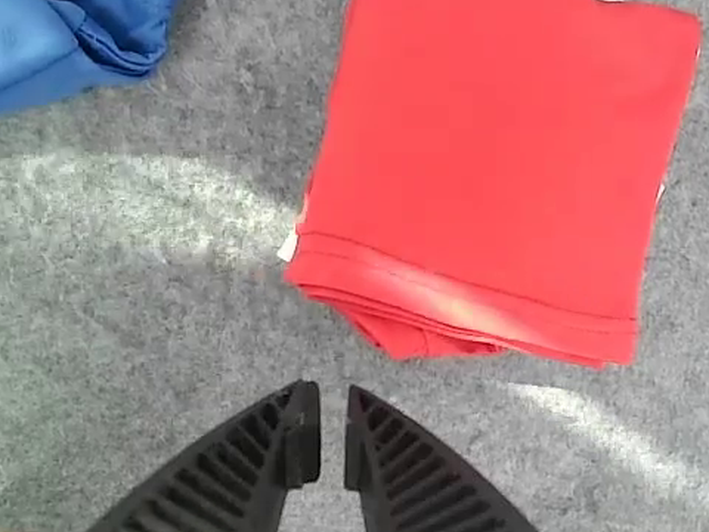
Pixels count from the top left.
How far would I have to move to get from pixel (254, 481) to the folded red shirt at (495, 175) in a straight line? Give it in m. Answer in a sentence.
The distance separating pixel (254, 481) and the folded red shirt at (495, 175) is roughly 0.178 metres.
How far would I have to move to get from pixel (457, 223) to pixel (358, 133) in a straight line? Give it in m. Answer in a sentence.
The distance separating pixel (457, 223) and pixel (358, 133) is roughly 0.049 metres.
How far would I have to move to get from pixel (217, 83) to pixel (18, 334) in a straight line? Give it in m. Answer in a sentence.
The distance separating pixel (217, 83) and pixel (18, 334) is roughly 0.124 metres.
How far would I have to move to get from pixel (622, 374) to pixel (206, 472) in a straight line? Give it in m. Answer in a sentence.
The distance separating pixel (622, 374) and pixel (206, 472) is roughly 0.283 metres.
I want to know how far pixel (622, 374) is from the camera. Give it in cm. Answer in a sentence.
The depth of pixel (622, 374) is 33.6 centimetres.
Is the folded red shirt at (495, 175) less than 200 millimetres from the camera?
No
